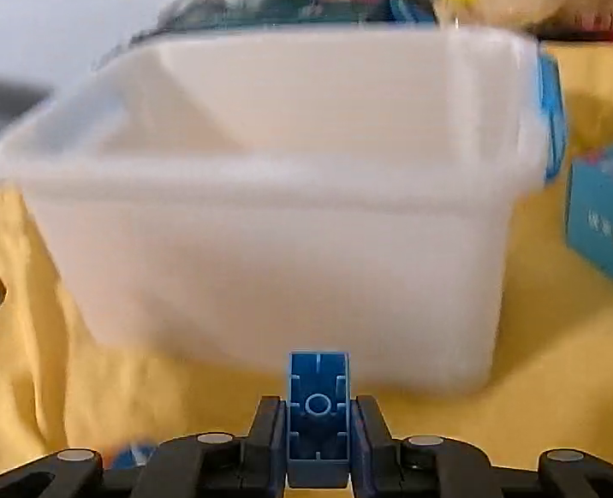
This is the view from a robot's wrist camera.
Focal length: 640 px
I'd like to know which is nearer the camera: the surface at x=282, y=240 or the surface at x=278, y=138.
The surface at x=282, y=240.

I want to know how far the surface at x=44, y=440 is from the surface at x=605, y=442. I need it in m. A rough figure will do.
0.29m.

Find out if the surface at x=603, y=123 is farther than 0.6m from the camera
No.

Tell me the distance between the surface at x=281, y=331 and the surface at x=603, y=123. I need it in m. A rough figure will do.
0.27m.

Camera-to-surface at x=605, y=442 range (m)? A rough figure will do.
0.27m.

